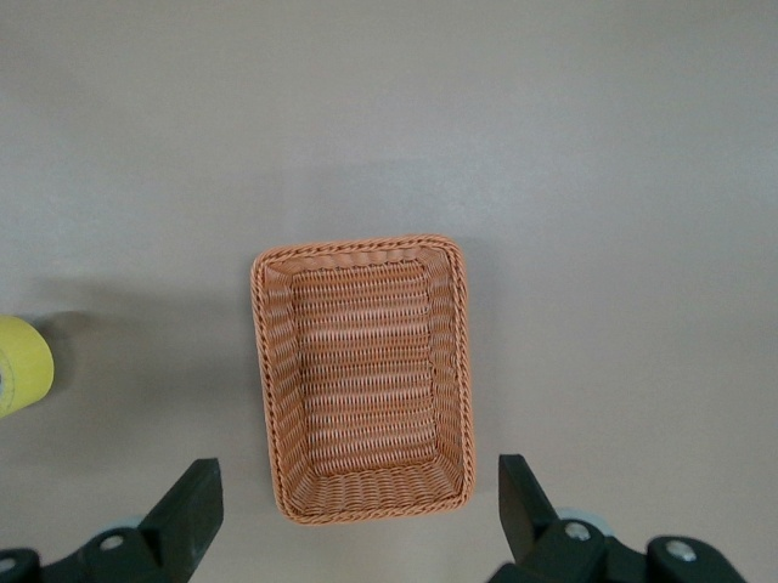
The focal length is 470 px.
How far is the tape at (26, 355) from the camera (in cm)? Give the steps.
Actual size ≈ 9.8 cm
Edges: (26, 322), (26, 406)
Size in pixels = 406 - 322 = 84 px
Distance = focal length × actual size / size in pixels = 470 × 9.8 / 84 = 54.8 cm
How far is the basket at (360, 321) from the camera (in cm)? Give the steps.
Actual size ≈ 33.8 cm
Edges: (354, 241), (378, 517)
Size in pixels = √((378 - 354)² + (517 - 241)²) = 277 px
Distance = focal length × actual size / size in pixels = 470 × 33.8 / 277 = 57.4 cm
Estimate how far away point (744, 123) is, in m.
0.593
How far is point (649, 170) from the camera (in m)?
0.596
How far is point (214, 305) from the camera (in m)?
0.596
